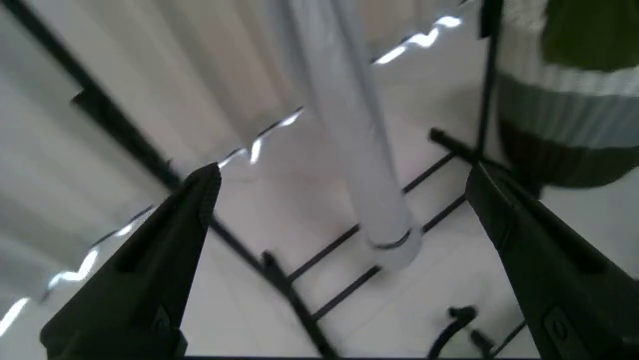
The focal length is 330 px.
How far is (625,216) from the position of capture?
0.834 metres

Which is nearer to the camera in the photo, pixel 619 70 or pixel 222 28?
pixel 619 70

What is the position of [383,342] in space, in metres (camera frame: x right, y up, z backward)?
(0.168, -0.400, -0.802)

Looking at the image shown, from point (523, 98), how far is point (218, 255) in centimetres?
101.7

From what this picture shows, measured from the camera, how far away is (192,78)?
1123 millimetres

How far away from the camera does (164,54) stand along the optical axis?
1039 millimetres

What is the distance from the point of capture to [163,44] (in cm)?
102.0

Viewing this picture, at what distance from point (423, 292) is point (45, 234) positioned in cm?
126.8

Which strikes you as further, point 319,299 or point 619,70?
point 319,299

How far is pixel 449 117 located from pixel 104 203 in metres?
1.342

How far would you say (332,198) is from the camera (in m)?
1.133

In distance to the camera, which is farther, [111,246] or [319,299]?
[111,246]

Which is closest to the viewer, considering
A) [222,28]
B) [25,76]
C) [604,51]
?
[604,51]

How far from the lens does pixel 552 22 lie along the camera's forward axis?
0.606 m

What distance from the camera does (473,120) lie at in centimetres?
116.8

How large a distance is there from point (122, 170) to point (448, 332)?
115.1 centimetres

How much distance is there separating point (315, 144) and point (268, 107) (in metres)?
0.255

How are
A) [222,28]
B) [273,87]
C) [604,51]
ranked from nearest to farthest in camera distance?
[604,51] → [222,28] → [273,87]

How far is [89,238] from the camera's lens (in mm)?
1269

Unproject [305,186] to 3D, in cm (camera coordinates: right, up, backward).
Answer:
(-4.1, -2.0, -120.5)

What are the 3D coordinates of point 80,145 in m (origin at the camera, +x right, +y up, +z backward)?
(-0.763, 0.115, -1.045)

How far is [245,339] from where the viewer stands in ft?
2.974

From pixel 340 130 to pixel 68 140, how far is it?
1013mm
